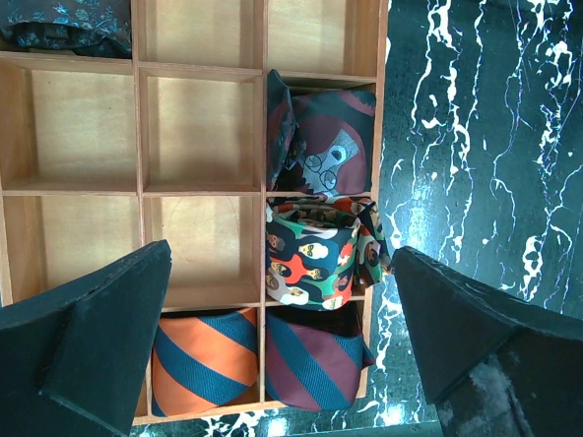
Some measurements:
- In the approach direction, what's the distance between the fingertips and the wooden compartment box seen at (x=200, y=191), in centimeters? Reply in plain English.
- Moving straight along its axis, the tool tip reaches the level of the wooden compartment box seen at (x=200, y=191) after 9.7 centimeters.
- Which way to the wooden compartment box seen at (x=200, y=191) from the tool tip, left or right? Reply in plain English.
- In this image, the wooden compartment box seen at (x=200, y=191) sits on the gripper's left.
